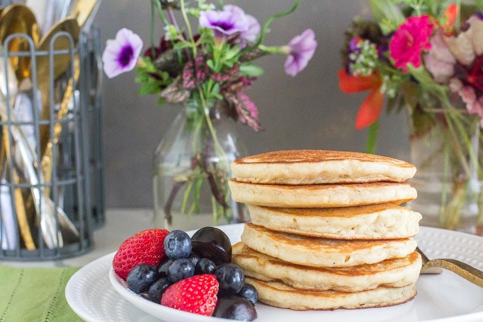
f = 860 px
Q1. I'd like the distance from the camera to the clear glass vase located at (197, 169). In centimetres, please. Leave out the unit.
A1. 64.0

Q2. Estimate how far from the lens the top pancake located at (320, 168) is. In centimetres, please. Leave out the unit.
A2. 46.8

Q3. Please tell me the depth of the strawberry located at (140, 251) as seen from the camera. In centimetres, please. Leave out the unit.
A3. 49.1

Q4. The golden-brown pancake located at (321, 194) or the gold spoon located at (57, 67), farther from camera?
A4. gold spoon

